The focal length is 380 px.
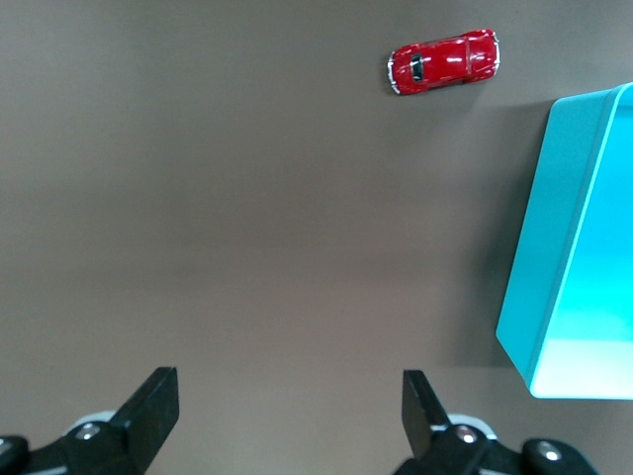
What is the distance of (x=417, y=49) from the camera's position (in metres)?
0.369

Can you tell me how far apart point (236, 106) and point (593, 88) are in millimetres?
384

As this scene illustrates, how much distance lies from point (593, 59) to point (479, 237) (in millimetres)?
219

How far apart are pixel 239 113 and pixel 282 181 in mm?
84

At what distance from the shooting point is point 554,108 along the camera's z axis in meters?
0.405

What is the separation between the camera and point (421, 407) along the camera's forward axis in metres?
0.119

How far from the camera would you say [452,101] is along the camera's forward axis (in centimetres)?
40.7

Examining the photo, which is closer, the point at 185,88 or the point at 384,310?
the point at 185,88

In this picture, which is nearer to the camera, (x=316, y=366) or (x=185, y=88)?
(x=185, y=88)

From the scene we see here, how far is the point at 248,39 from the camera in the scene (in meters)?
0.378

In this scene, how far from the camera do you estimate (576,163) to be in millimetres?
359

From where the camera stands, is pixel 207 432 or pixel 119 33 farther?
pixel 207 432

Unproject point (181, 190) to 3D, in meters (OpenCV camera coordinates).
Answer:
(-0.152, -0.054, 0.423)

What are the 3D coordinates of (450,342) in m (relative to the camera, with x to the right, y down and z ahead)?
(0.174, 0.137, 0.505)

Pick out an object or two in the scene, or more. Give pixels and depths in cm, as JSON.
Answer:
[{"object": "red beetle toy", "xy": [443, 60], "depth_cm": 36.5}]

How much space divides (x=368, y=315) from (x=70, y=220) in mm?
367

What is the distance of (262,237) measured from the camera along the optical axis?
0.446 m

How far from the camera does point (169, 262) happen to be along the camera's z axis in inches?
17.72
